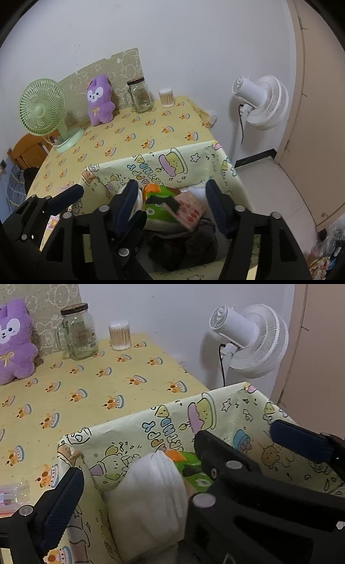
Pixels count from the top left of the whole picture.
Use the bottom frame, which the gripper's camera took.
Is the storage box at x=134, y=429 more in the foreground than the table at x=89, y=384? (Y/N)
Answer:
Y.
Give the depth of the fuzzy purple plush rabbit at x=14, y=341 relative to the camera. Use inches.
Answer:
13.7 in.
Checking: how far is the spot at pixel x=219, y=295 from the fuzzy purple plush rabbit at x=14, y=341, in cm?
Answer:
71.6 cm.
